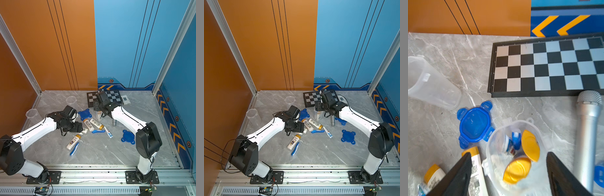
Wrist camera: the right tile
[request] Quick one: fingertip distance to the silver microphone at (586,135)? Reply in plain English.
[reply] Right now, the silver microphone at (586,135) is 20.3 cm from the gripper tips.
